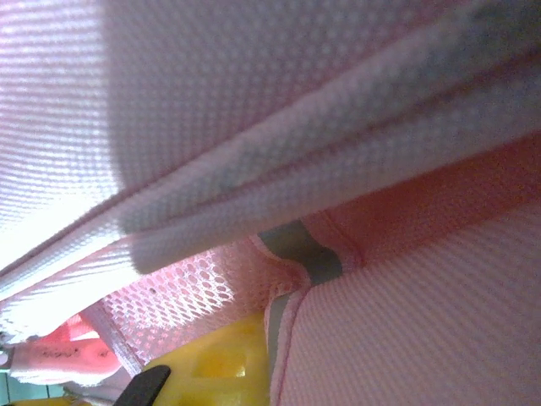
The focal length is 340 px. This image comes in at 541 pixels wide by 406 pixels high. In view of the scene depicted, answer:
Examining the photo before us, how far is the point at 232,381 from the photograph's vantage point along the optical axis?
0.059 m

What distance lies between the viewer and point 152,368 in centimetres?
6.3

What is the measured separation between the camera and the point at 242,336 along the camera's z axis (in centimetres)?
7.5

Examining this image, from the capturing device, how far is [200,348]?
70 millimetres

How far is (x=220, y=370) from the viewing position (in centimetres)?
6.7

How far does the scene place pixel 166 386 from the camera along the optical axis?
0.191ft

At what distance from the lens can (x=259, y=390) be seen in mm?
56

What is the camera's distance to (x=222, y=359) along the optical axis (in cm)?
7.0

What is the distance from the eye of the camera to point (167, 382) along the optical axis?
5.9cm
